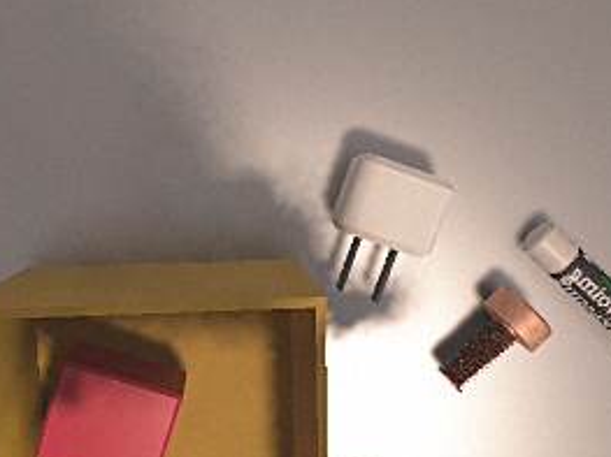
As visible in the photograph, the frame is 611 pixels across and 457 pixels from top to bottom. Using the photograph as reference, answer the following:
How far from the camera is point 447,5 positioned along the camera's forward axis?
0.878 ft

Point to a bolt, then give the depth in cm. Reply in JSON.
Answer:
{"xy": [498, 337], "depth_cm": 26.4}

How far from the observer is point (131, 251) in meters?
0.26

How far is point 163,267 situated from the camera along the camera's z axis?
0.25 metres

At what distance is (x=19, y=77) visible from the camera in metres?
0.25

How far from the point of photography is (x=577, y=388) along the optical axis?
0.28m

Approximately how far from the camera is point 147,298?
19.6 centimetres

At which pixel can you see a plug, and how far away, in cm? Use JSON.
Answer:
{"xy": [389, 212], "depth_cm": 24.6}

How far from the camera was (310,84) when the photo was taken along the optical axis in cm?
26.5
